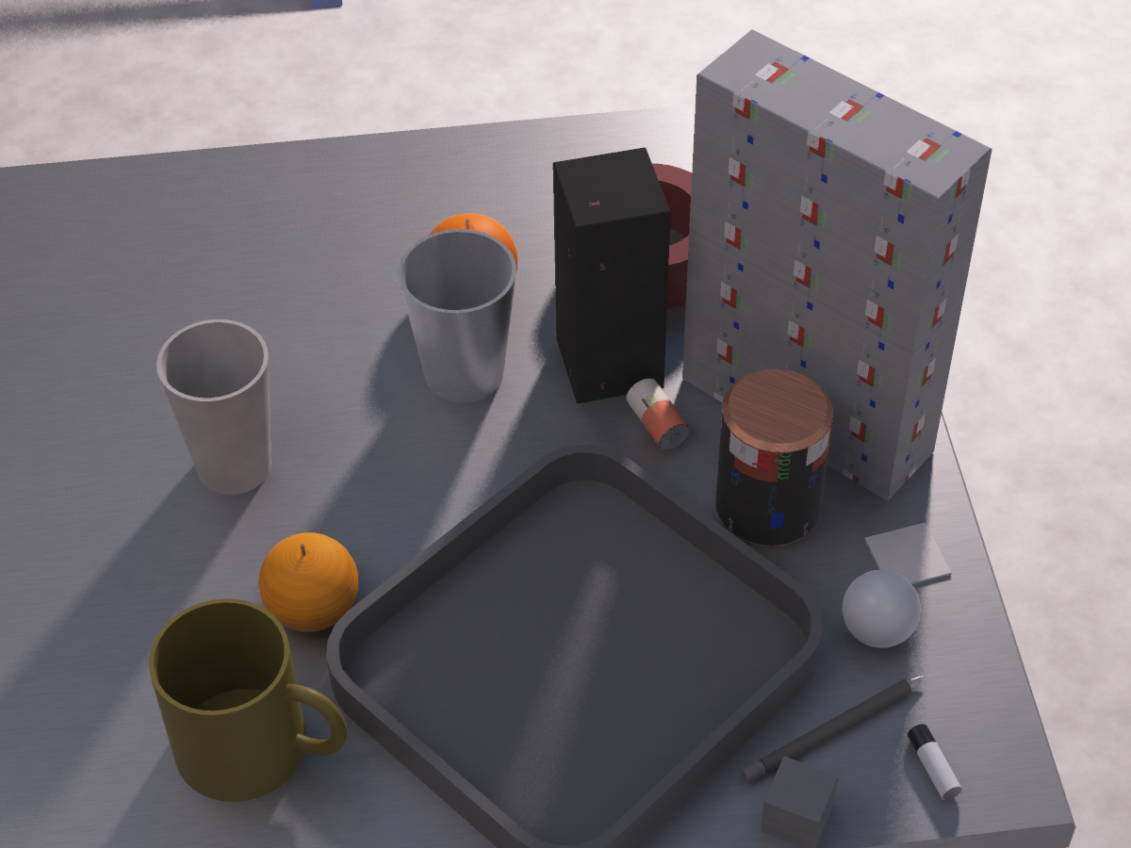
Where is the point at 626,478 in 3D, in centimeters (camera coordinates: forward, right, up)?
(146.8, 4.3, -3.8)

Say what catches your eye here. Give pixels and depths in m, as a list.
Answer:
- cup [227, 421]: 1.419 m
- can [773, 456]: 1.377 m

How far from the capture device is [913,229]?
1289 mm

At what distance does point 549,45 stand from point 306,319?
1554 millimetres

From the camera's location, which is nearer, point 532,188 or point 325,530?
point 325,530

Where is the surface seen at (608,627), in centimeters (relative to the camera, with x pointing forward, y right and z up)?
(140.8, 2.9, -13.8)

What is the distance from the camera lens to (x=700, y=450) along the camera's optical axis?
1513mm

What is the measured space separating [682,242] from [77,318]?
0.468 metres

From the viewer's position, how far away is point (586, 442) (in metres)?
1.519

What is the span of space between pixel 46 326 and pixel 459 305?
32.3cm

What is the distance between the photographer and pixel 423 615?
141.6 centimetres

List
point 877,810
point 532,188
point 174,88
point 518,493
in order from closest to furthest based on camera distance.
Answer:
point 877,810, point 518,493, point 532,188, point 174,88

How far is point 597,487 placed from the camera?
1.487 meters

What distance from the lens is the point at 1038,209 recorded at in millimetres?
2833

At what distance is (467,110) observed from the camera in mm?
2978

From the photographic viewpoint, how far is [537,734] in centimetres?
135.4

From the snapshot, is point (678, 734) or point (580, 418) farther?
point (580, 418)

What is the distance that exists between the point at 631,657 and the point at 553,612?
6.4 centimetres
